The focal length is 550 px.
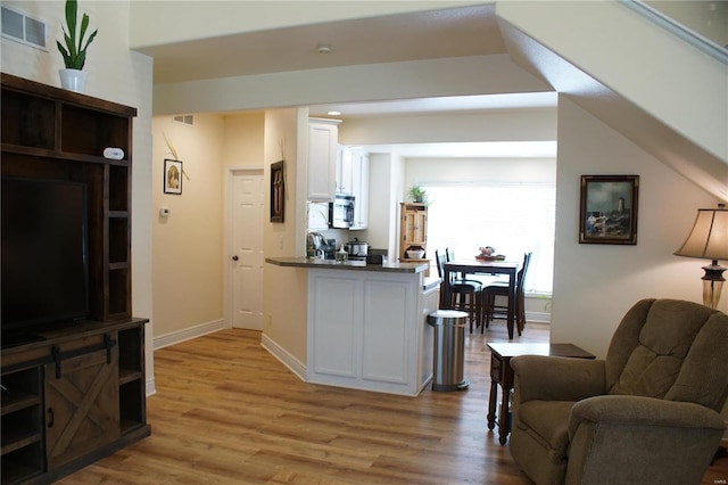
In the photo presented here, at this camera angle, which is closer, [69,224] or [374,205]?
[69,224]

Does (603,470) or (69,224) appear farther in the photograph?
(69,224)

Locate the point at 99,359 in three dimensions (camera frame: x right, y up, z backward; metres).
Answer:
(-1.50, -0.66, -3.12)

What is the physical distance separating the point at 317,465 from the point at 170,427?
45.2 inches

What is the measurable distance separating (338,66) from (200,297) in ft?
11.2

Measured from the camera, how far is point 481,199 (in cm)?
872

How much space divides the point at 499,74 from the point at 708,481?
112 inches

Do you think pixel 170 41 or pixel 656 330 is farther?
pixel 170 41

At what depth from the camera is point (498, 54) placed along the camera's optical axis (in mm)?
3977

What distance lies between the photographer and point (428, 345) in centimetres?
468

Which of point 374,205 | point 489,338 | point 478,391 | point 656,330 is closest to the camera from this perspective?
point 656,330

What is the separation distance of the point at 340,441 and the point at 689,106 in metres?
2.67

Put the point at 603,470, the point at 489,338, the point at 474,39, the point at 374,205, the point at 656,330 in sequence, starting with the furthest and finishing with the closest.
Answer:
the point at 374,205 → the point at 489,338 → the point at 474,39 → the point at 656,330 → the point at 603,470

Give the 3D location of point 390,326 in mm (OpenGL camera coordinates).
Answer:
(216, -676, -4453)

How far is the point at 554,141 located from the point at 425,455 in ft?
14.6

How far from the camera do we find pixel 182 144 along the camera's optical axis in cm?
611

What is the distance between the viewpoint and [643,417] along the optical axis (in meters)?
2.35

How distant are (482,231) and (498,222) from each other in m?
0.29

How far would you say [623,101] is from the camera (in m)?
2.72

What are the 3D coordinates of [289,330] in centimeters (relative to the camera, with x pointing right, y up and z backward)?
(-70, -83, -521)

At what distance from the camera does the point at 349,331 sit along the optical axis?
459 cm

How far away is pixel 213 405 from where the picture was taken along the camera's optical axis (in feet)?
13.4

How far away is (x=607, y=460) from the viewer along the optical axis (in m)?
2.40
